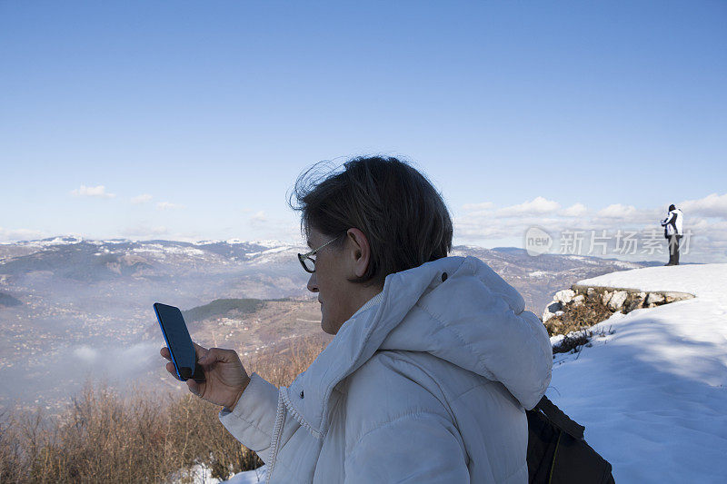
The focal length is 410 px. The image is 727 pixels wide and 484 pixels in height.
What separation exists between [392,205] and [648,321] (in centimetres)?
1008

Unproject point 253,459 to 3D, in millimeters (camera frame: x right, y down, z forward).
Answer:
(-1300, 2557, 4777)

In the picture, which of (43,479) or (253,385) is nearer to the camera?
(253,385)

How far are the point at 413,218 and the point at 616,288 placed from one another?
13201 millimetres

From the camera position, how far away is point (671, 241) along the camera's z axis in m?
15.0

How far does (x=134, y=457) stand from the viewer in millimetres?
4184

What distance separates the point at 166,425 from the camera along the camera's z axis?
505 centimetres

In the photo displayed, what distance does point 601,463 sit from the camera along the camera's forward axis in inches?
46.9

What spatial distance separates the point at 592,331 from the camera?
9.53 m

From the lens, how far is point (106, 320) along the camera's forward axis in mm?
50625

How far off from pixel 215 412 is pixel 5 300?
54.4m

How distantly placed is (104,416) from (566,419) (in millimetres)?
5250

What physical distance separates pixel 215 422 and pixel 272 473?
15.0 ft

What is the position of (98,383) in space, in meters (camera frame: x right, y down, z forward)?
(-3.38, 1.81, 5.18)

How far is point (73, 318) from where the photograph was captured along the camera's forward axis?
51.9m

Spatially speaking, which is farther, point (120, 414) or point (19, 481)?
point (120, 414)

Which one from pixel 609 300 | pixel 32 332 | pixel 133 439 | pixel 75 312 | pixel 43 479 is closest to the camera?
pixel 43 479

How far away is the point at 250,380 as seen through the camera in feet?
5.47

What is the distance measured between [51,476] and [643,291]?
13.0 meters

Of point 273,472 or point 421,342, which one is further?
point 273,472

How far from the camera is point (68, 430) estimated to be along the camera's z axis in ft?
14.3

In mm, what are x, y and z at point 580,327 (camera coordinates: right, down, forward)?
(6005, 2367, 11242)

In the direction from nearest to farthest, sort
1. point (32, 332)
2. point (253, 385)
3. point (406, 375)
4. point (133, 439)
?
point (406, 375), point (253, 385), point (133, 439), point (32, 332)
